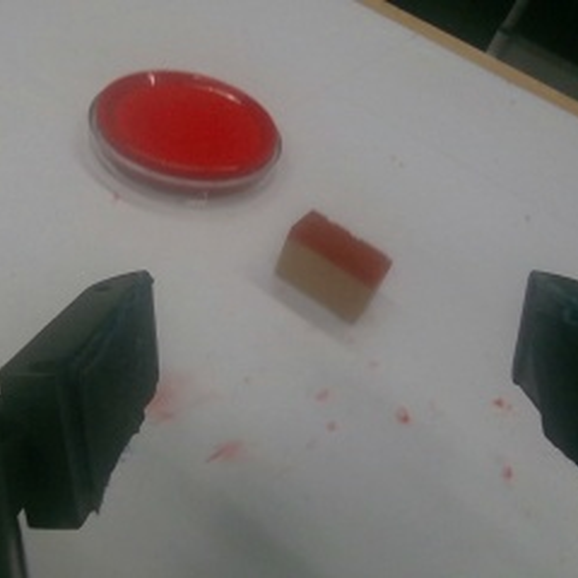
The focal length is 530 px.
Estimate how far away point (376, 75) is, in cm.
33.6
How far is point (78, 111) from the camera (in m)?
0.229
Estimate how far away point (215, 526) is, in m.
0.133
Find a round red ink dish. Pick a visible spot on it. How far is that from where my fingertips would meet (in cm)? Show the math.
Where the fingertips would meet: pixel (336, 319), depth ≈ 11.2 cm
Round red ink dish: pixel (184, 133), depth ≈ 21.5 cm
Ahead = object depth - fingertip depth = 21.5 - 11.2 = 10.3 cm
Right of the fingertips ≈ -5.4 cm
Down from the fingertips ≈ -7.0 cm
Total distance = √(ahead² + right² + down²) = √(10.3² + (-5.4)² + (-7.0)²) = 13.6 cm
